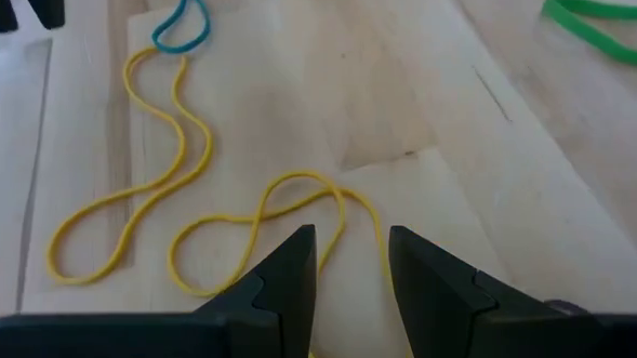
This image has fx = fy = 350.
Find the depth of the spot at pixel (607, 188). I'd say 13.3 centimeters.
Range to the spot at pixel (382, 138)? 15.3 centimeters, roughly.
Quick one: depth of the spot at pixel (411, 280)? Roughly 8.6 centimeters.
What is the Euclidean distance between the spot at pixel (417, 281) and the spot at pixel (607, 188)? Roughly 10.4 centimeters.
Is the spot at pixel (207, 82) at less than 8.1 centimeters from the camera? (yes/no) No.
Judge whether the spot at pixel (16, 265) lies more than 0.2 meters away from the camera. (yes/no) No.
